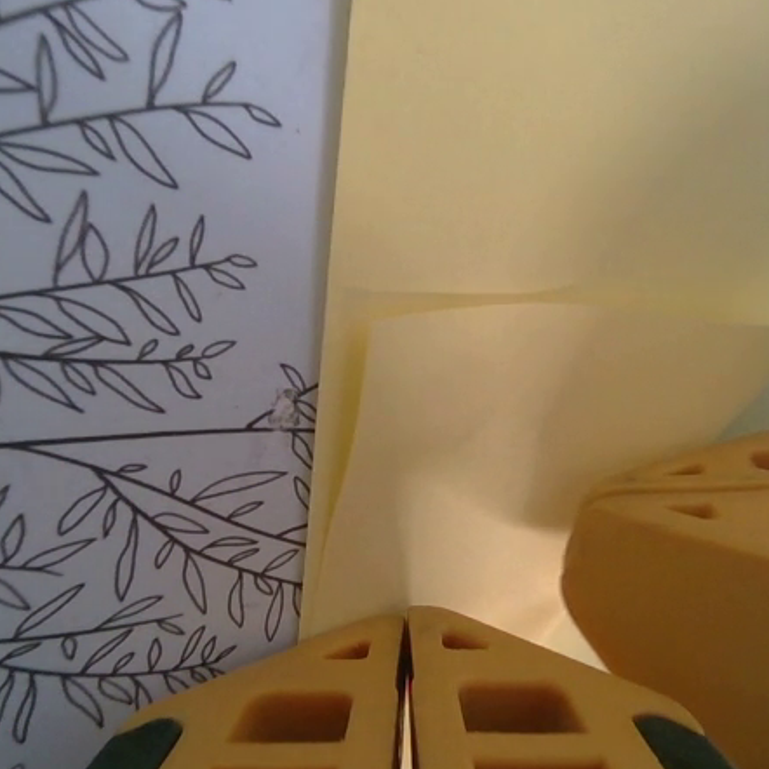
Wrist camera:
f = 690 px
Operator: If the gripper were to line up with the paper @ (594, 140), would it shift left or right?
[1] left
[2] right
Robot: 2
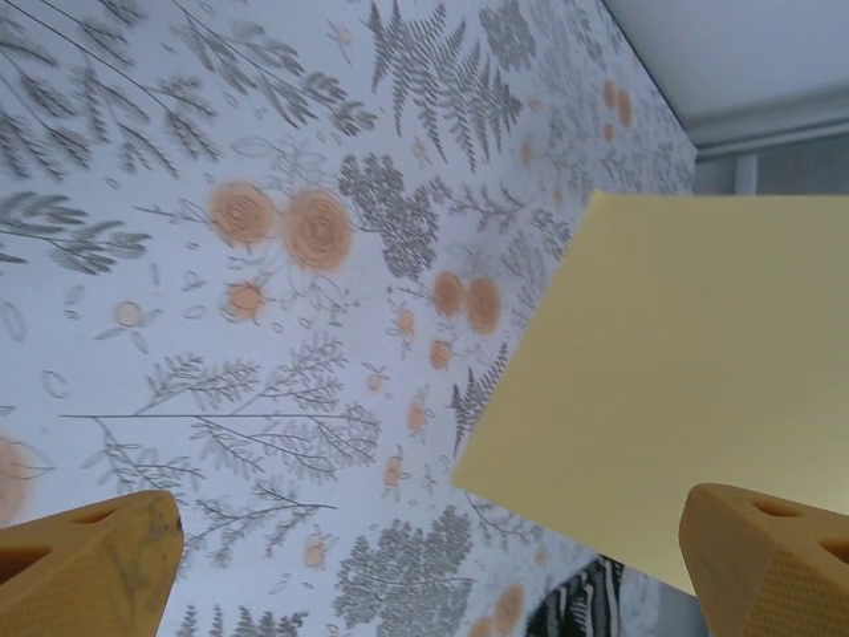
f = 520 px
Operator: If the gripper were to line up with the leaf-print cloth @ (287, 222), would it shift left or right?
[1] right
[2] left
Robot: 2
